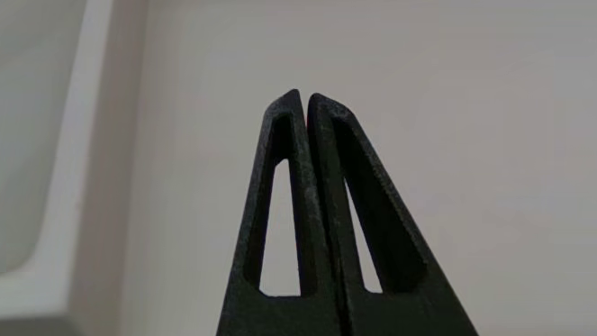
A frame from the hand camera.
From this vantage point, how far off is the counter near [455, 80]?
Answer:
Its depth is about 34.1 cm.
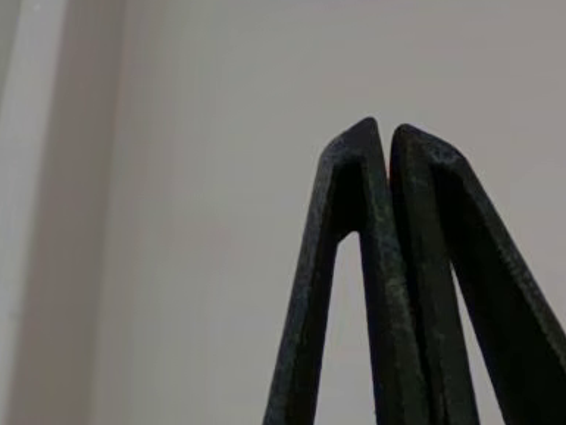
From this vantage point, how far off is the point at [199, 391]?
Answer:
Its depth is about 27.7 cm.
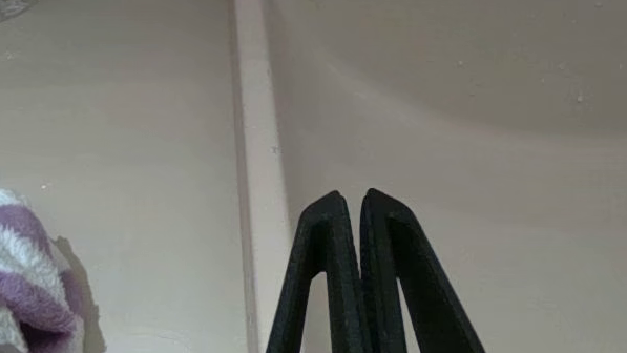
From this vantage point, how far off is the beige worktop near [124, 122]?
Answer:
Its depth is about 42.4 cm.
